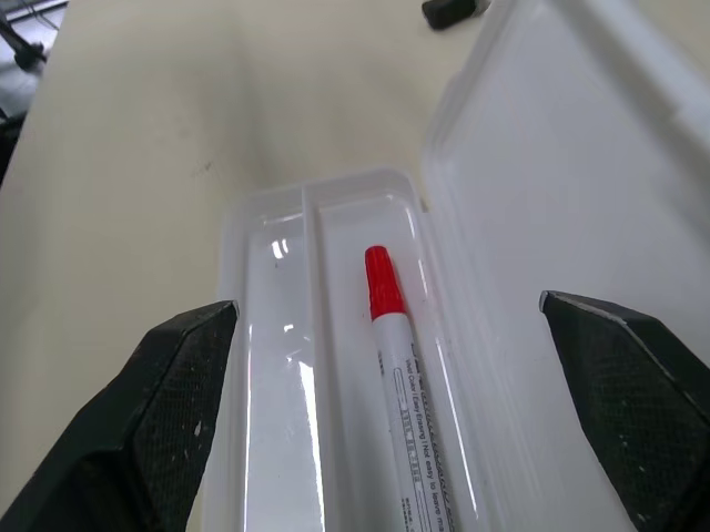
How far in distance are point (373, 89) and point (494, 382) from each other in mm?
181

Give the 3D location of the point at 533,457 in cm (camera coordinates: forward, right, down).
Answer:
(13.5, 5.7, 6.0)

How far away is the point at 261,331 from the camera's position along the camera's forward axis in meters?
0.18

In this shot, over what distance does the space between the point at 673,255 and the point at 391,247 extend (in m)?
0.12

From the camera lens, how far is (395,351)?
156 mm

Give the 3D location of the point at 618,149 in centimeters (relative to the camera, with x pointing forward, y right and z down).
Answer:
(9.4, 5.8, -2.6)

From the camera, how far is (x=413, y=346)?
15.8 cm

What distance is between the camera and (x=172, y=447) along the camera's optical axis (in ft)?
0.22

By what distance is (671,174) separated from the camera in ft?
0.27

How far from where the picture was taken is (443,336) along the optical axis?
16.3cm

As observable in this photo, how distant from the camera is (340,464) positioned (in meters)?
0.14

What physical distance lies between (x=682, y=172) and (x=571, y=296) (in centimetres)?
3.2

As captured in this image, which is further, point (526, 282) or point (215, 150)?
point (215, 150)

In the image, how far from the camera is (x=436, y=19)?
0.27 meters

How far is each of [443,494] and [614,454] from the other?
0.07 m

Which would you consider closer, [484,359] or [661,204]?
[661,204]

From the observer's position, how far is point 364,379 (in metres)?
0.16

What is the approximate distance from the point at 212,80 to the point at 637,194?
0.921 feet

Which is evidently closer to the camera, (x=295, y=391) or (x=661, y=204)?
(x=661, y=204)

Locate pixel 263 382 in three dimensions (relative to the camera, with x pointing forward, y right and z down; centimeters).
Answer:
(16.7, -3.3, 4.4)

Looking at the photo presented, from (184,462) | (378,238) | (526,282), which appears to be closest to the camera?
(184,462)

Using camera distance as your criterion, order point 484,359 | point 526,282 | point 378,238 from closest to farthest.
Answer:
point 526,282
point 484,359
point 378,238

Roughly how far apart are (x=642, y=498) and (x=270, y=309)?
0.465 feet
